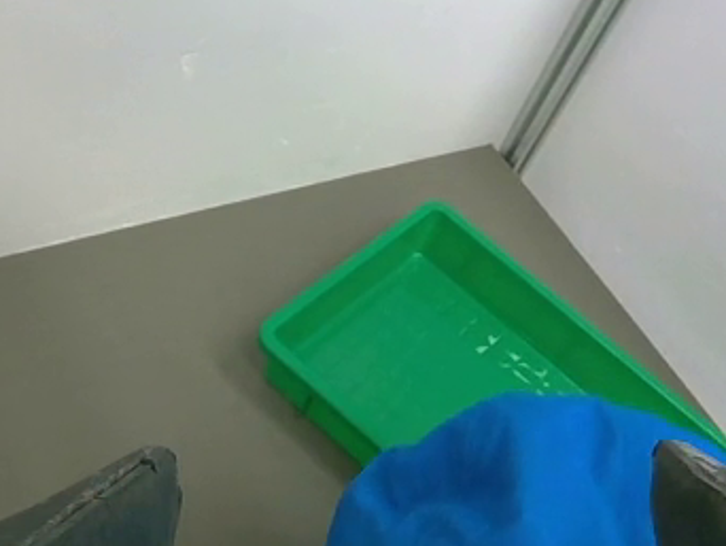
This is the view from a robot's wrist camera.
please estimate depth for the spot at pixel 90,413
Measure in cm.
62.1 centimeters

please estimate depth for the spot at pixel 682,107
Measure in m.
0.796 meters

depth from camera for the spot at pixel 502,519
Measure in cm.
28.0 centimeters

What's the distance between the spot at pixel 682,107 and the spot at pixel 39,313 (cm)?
60.7 centimeters

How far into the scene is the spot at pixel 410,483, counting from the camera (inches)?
13.0 inches

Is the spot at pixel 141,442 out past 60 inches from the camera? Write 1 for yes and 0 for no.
0

